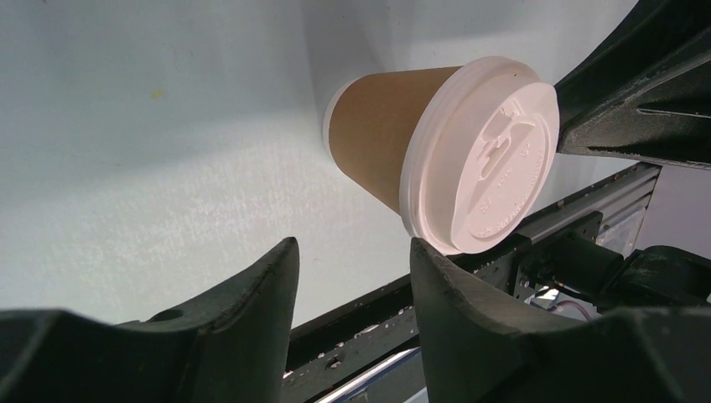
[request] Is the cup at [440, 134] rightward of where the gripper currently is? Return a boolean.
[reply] true
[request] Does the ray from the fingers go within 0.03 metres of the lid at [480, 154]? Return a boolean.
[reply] false
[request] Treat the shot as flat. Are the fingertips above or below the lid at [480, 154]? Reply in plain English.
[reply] In the shot, the fingertips are below the lid at [480, 154].
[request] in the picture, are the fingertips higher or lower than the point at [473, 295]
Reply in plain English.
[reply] The fingertips are higher in the picture.
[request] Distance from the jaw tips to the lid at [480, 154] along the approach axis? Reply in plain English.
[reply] Along the gripper's pointing direction, the lid at [480, 154] lies ahead of the fingertips by 2 centimetres.
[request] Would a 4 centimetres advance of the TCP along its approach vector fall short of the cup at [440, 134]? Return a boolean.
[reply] false
